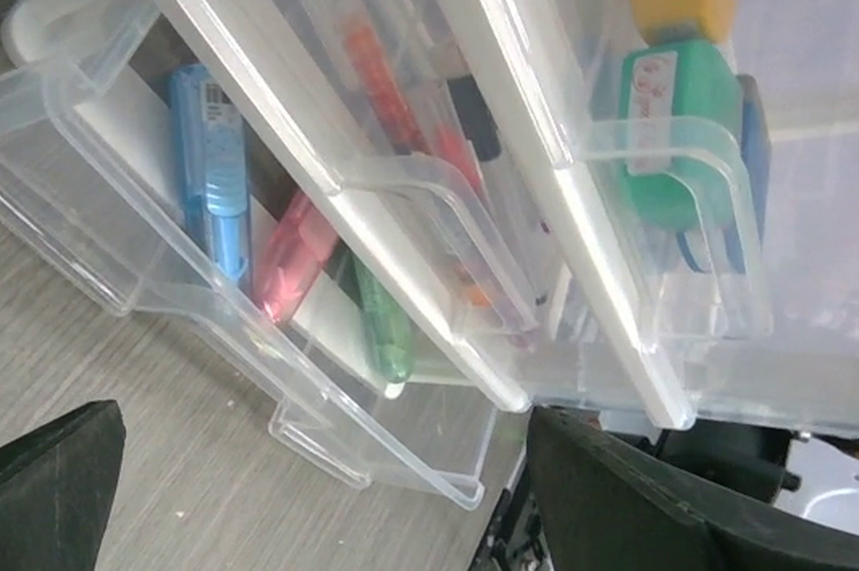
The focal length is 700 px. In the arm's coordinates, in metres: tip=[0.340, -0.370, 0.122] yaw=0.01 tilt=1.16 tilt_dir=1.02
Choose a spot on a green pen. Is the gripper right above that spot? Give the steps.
Green pen: at (388, 333)
Going straight down, the gripper lands at: (64, 394)
Offset right in the image: about 0.148 m
Offset up in the image: about 0.021 m
Image right, in the arm's axes = (cos(yaw), sin(yaw)) = (cos(0.01), sin(0.01)) = (1.000, 0.010)
Image up, in the arm's axes = (-sin(yaw), cos(yaw)) = (-0.010, 1.000)
Move = offset right * image right + offset up * image up = 0.148 * (1.000, 0.010) + 0.021 * (-0.010, 1.000) = (0.148, 0.022) m
Goal = tip + move = (0.340, -0.370) + (0.148, 0.022) = (0.488, -0.348) m
Distance to move = sqrt(0.148^2 + 0.022^2) = 0.150 m
Lined up (within 0.02 m)? 0.150 >= 0.02, so no
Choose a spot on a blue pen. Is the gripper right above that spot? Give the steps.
Blue pen: at (207, 123)
Going straight down, the gripper lands at: (64, 394)
Offset right in the image: about 0.038 m
Offset up in the image: about 0.089 m
Image right, in the arm's axes = (cos(yaw), sin(yaw)) = (cos(0.01), sin(0.01)) = (1.000, 0.010)
Image up, in the arm's axes = (-sin(yaw), cos(yaw)) = (-0.010, 1.000)
Move = offset right * image right + offset up * image up = 0.038 * (1.000, 0.010) + 0.089 * (-0.010, 1.000) = (0.037, 0.089) m
Goal = tip + move = (0.340, -0.370) + (0.037, 0.089) = (0.377, -0.281) m
Distance to move = sqrt(0.037^2 + 0.089^2) = 0.096 m
Lined up (within 0.02 m)? 0.096 >= 0.02, so no
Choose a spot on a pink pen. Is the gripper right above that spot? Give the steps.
Pink pen: at (302, 241)
Going straight down, the gripper lands at: (64, 394)
Offset right in the image: about 0.085 m
Offset up in the image: about 0.054 m
Image right, in the arm's axes = (cos(yaw), sin(yaw)) = (cos(0.01), sin(0.01)) = (1.000, 0.010)
Image up, in the arm's axes = (-sin(yaw), cos(yaw)) = (-0.010, 1.000)
Move = offset right * image right + offset up * image up = 0.085 * (1.000, 0.010) + 0.054 * (-0.010, 1.000) = (0.084, 0.055) m
Goal = tip + move = (0.340, -0.370) + (0.084, 0.055) = (0.424, -0.315) m
Distance to move = sqrt(0.084^2 + 0.055^2) = 0.100 m
Lined up (within 0.02 m)? 0.100 >= 0.02, so no
